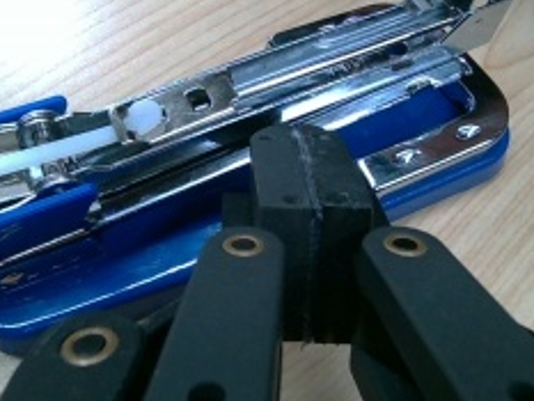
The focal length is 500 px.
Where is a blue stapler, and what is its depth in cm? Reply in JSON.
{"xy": [56, 200], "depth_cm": 8.9}
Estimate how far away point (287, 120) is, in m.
0.111
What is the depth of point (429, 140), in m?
0.117
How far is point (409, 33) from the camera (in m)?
0.115
